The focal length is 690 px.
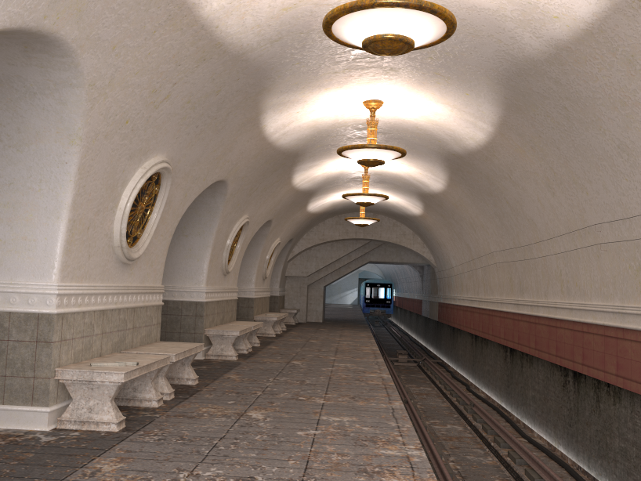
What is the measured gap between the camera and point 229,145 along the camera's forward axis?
9.35 metres

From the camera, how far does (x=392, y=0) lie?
187 inches

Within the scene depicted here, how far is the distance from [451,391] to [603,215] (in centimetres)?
879

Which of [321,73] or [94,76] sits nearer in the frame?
[94,76]

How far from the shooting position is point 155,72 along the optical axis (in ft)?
19.8

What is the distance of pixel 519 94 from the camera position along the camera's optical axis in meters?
7.89

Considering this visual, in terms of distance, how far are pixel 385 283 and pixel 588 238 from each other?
1590 inches

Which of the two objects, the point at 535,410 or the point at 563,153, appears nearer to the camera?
the point at 563,153

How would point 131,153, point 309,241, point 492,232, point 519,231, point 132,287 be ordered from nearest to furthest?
point 131,153, point 132,287, point 519,231, point 492,232, point 309,241

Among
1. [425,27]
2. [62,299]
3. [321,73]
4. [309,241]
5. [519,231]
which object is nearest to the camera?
[425,27]

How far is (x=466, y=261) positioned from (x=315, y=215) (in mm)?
5564

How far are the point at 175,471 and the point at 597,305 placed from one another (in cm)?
603

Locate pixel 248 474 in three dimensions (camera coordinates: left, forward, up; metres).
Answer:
(0.49, 4.73, -1.59)

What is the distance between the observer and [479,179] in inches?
479

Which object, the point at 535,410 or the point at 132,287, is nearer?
the point at 132,287

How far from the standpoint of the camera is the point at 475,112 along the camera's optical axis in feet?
30.5

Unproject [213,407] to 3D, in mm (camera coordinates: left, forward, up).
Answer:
(1109, 7208, -1732)

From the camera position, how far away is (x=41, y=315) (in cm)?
587

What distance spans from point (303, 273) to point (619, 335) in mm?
17670

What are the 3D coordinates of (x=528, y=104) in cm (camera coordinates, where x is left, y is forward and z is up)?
(-238, 796, 155)

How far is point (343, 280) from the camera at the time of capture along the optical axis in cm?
6214

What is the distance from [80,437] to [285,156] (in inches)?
289

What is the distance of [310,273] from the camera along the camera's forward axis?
25.3 meters
